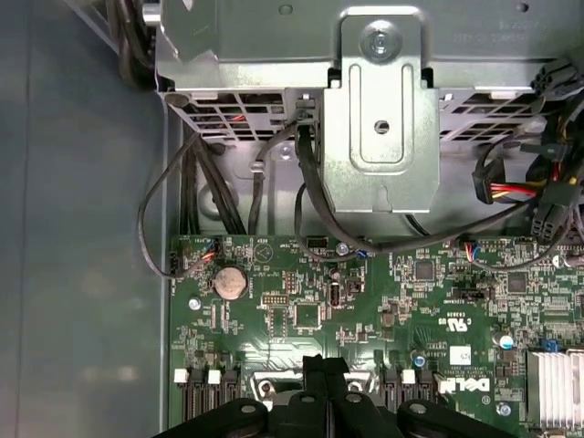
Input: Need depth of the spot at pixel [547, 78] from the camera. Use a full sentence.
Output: The distance from the camera to the spot at pixel [547, 78] is 139 millimetres.
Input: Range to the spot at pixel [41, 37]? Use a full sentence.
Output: In camera coordinates, the spot at pixel [41, 37] has a depth of 121 millimetres.
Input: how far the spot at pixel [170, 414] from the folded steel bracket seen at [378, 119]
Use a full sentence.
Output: The distance of the spot at pixel [170, 414] from the folded steel bracket seen at [378, 119] is about 216 millimetres.
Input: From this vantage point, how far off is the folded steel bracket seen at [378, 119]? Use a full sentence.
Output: From the lens, the folded steel bracket seen at [378, 119] is about 150 millimetres away.
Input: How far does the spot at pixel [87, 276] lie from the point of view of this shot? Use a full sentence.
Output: The range from the camera to the spot at pixel [87, 276] is 148 millimetres.
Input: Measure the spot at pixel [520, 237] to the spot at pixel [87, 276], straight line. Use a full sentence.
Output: The spot at pixel [520, 237] and the spot at pixel [87, 276] are 243 millimetres apart.
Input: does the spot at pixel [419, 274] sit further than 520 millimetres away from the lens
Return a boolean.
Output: false
